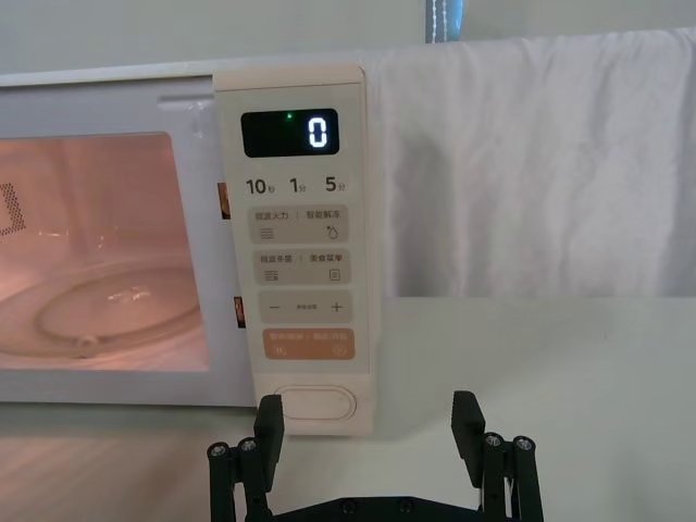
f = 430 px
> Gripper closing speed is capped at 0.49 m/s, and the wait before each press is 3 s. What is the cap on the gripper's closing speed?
0.49 m/s
> Which is the closer of the two, the black display at (290,134) or the point at (384,69)?
The black display at (290,134), it seems.
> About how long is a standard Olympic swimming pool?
50 metres
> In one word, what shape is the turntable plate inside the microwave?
Round
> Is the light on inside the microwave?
Yes, the inside of the microwave is lit with a warm glow.
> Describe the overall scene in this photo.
A pale microwave with its lit interior visible stands on a light surface, its panel of controls facing the camera. White cloth hangs to the right of it, and two black gripper fingers reach in from the bottom edge.
